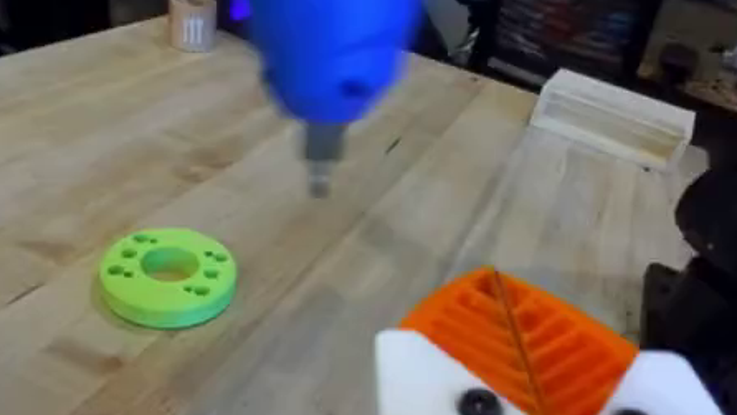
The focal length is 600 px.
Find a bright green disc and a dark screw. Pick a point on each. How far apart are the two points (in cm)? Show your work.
Bright green disc: pixel (167, 268), depth ≈ 43.1 cm
Dark screw: pixel (478, 400), depth ≈ 11.5 cm
Offset across the image ≈ 15.4 cm
Depth offset = 43.1 - 11.5 = 31.6 cm
Distance = √(offset across the image² + depth offset²) = √(15.4² + 31.6²) = 35.2 cm
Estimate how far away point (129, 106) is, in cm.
63.5
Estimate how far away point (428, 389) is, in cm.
11.8
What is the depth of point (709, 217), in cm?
39.3
